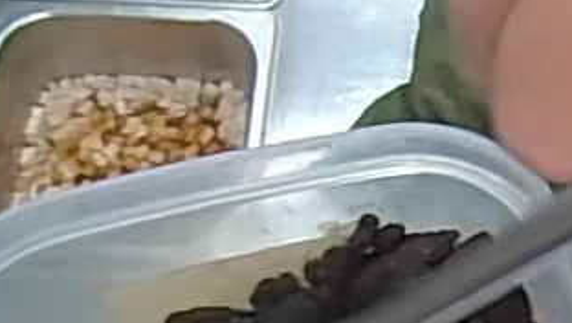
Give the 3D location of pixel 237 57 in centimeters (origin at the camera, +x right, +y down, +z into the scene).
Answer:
(-3.0, -6.4, 67.1)

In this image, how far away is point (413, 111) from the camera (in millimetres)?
577

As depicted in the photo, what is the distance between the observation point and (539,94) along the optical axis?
0.131 m

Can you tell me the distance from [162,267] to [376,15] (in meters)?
0.413

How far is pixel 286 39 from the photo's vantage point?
62.0 centimetres

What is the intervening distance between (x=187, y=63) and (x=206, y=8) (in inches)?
2.11

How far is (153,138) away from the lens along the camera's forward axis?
67.1cm

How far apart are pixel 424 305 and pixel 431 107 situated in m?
0.409

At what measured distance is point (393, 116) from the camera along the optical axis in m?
0.580

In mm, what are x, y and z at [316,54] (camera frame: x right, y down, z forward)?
(17, -61, 611)

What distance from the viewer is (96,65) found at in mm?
689

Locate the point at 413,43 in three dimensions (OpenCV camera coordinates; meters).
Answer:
(0.073, -0.067, 0.611)

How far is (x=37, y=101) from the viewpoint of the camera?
2.244 feet

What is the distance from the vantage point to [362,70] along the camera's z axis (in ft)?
1.979

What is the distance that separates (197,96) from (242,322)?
0.437 meters

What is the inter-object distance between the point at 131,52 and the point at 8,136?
0.294ft

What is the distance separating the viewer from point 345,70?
23.75 inches
